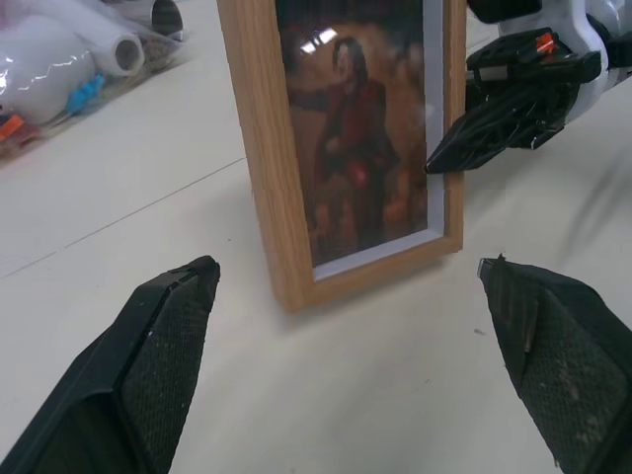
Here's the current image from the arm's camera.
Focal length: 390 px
The distance from the camera to the surface at (365, 58) is 17.6cm.
Checking the surface at (400, 21) against the surface at (154, 49), the one with less depth is the surface at (400, 21).
The surface at (147, 437) is at a depth of 6.3cm.
Seen from the camera, the surface at (502, 40) lies at a depth of 21.5cm.
